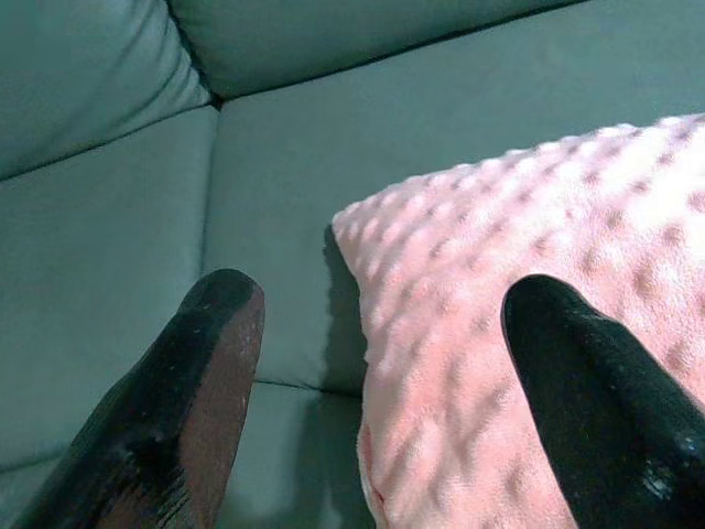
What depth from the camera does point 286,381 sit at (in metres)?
0.279

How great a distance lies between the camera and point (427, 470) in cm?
15.2

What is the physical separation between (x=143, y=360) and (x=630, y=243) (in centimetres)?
15.8

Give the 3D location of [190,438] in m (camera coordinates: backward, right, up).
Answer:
(-0.062, -0.023, -0.024)

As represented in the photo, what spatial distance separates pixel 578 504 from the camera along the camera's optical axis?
0.074 metres

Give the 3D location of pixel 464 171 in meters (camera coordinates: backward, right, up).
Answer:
(-0.237, 0.057, 0.049)

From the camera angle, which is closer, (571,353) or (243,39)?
(571,353)

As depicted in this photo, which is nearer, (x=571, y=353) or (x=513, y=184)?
(x=571, y=353)

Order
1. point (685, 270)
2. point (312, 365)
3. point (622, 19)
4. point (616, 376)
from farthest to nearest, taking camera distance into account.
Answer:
point (622, 19) → point (312, 365) → point (685, 270) → point (616, 376)

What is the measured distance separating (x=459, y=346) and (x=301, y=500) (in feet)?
0.469

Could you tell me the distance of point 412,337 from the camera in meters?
0.181

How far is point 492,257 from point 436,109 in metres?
0.201

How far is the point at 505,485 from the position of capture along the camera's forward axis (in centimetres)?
13.4

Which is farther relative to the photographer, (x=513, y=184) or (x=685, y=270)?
(x=513, y=184)

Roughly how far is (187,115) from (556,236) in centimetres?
37.7

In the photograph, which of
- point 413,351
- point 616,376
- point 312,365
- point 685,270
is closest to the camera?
point 616,376

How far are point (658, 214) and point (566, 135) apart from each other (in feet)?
0.513

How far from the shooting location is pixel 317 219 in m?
0.325

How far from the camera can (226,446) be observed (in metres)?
0.079

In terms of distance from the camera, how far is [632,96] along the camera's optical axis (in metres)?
0.300

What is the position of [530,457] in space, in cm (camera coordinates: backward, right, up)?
(-13.4, 5.2, -5.8)

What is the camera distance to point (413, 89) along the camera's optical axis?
36.4cm

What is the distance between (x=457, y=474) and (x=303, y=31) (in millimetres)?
378
